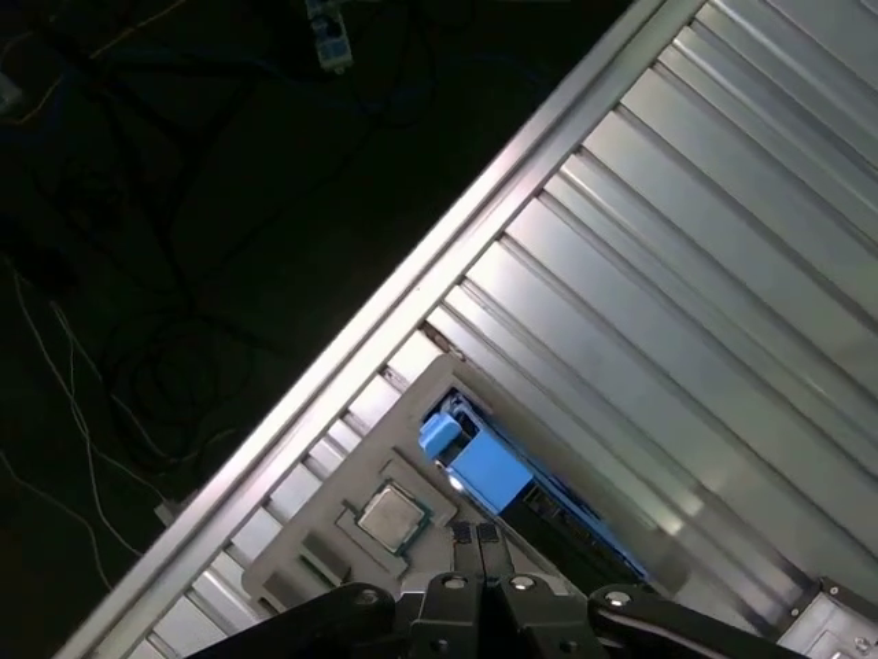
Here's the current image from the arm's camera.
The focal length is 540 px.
Side to side, the width of the processor chip is about 35 mm.
The camera is separated from the processor chip by 342 mm.
